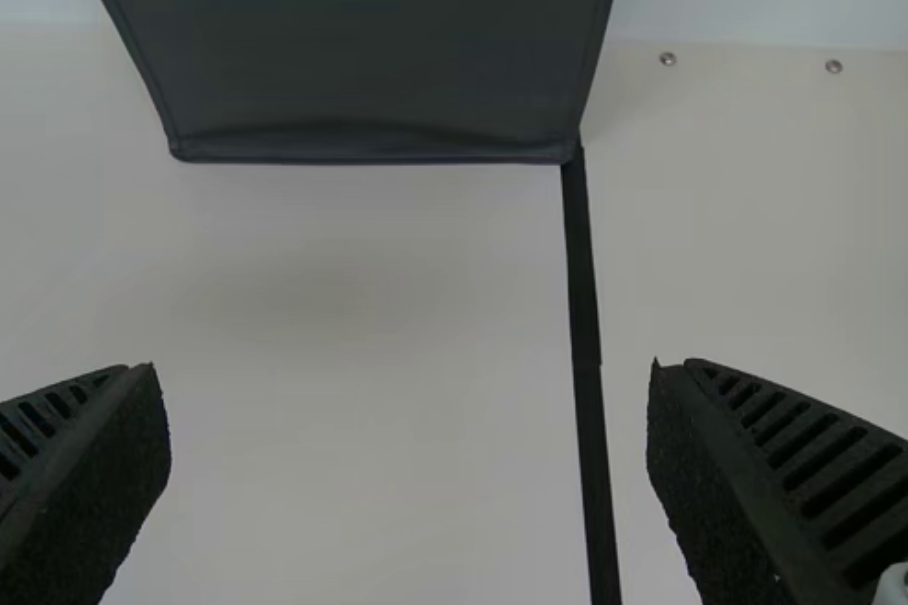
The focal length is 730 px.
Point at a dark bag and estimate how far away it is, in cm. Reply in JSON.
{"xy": [300, 28], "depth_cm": 41.3}
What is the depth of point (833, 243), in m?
0.52
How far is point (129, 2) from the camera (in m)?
0.41
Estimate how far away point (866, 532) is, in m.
0.07
